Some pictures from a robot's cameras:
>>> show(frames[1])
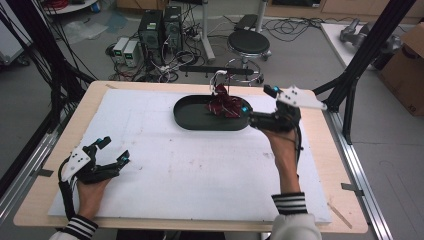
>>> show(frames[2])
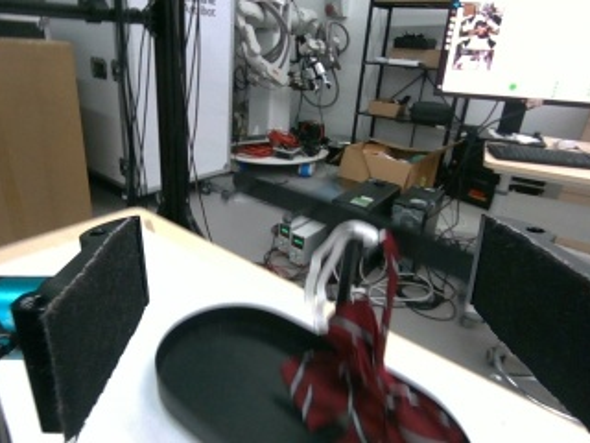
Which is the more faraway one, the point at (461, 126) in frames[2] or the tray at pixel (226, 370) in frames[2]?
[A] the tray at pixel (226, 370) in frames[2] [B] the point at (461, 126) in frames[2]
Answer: B
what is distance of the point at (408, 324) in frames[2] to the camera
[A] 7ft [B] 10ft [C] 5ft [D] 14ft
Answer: C
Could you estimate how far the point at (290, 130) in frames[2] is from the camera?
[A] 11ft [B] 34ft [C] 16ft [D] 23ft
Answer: A
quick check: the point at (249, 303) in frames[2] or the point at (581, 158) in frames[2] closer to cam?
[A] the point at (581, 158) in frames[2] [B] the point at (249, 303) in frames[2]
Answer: B
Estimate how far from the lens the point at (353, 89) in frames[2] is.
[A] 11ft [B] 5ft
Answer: A
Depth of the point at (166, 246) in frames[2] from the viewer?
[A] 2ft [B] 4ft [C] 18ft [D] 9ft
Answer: A
